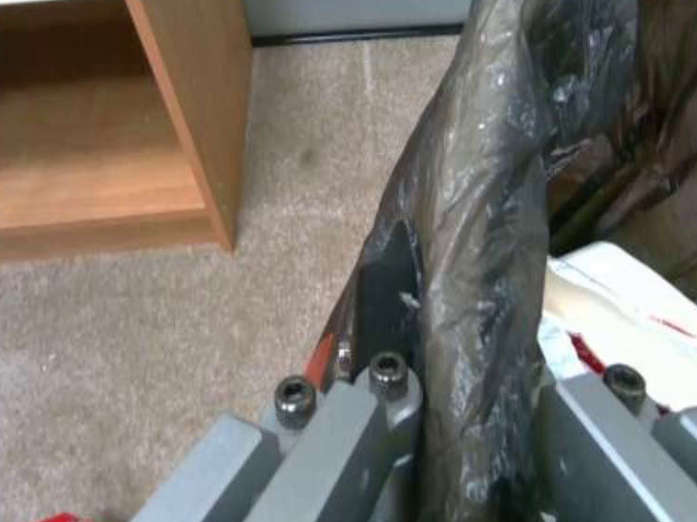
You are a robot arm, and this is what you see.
Along the camera's viewing axis, the spot at [13, 8] is 69.6 centimetres out.
From where the picture was taken, the spot at [26, 156] is about 59.1 centimetres away.
The distance between the lens and the spot at [248, 344] is 53.9 centimetres.
The extra depth of the spot at [354, 87] over the spot at [243, 224] is 9.9 centimetres.
The range from the camera to the spot at [96, 117] is 61.8 centimetres.
From the viewpoint of this photo, the spot at [280, 133] is 68.1 centimetres away.
